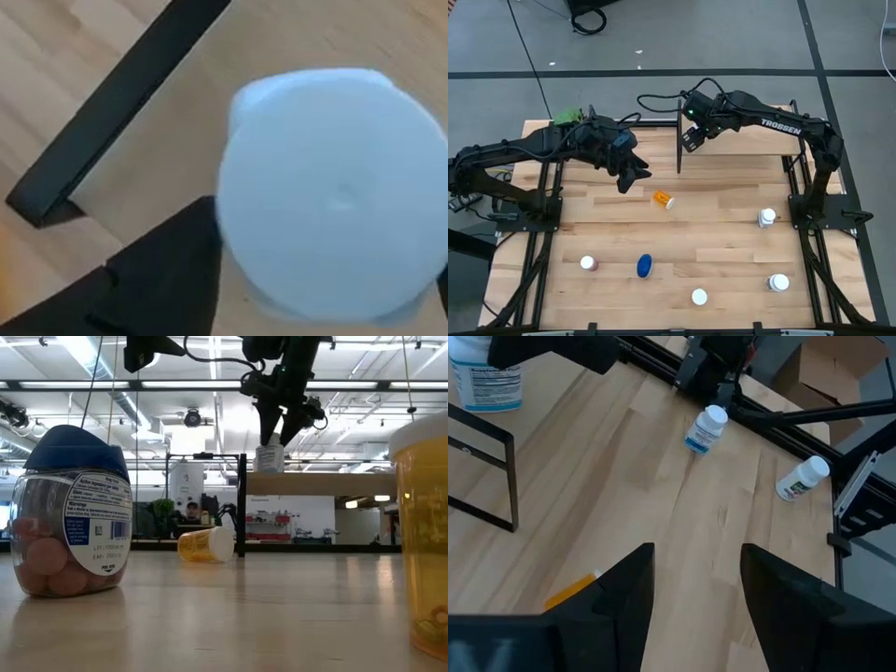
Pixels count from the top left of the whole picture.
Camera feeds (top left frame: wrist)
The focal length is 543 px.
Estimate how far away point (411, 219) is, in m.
0.08
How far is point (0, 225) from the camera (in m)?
0.31
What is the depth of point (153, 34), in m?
0.14
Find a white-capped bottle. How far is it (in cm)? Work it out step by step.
Location: (338, 209)
Endpoints: (340, 67), (340, 321)
Size in pixels = 321 - 67 = 254 px
Physical size ≈ 3.9 cm
Depth = focal length · physical size / size in pixels = 543 · 3.9 / 254 = 8.3 cm
